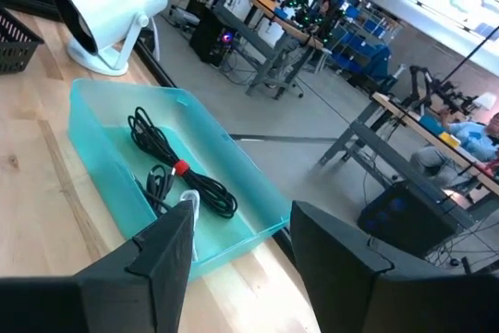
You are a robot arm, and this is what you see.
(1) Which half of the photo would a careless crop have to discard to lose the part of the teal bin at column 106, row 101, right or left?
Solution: left
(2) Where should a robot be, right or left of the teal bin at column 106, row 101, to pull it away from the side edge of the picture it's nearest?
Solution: right
